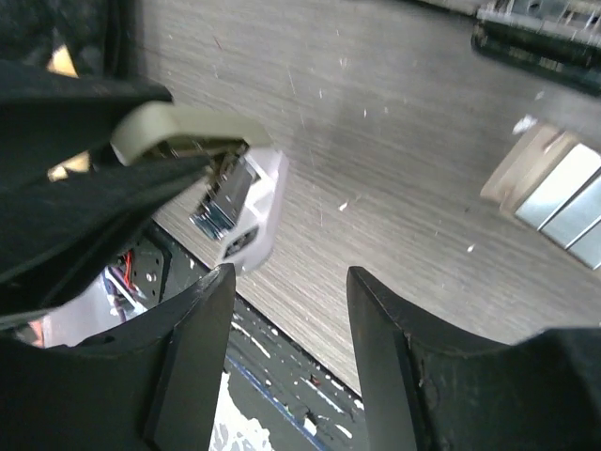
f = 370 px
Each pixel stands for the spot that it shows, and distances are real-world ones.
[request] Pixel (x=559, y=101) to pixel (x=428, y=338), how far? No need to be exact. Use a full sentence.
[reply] The estimated distance from pixel (x=428, y=338) to pixel (x=559, y=101) is 139 mm.
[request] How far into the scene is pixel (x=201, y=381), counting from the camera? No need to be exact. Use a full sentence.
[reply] The camera depth at pixel (x=201, y=381) is 100 mm.
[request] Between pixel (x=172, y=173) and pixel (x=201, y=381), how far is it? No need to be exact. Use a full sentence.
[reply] The actual distance between pixel (x=201, y=381) and pixel (x=172, y=173) is close to 71 mm.
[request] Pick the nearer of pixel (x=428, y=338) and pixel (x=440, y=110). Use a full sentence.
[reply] The nearer to the camera, of pixel (x=428, y=338) and pixel (x=440, y=110), is pixel (x=428, y=338).
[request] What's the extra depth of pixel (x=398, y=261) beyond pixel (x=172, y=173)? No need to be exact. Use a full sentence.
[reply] Relative to the camera, pixel (x=398, y=261) is deeper than pixel (x=172, y=173) by 84 mm.
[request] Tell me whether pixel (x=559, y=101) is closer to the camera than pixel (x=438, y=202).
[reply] yes
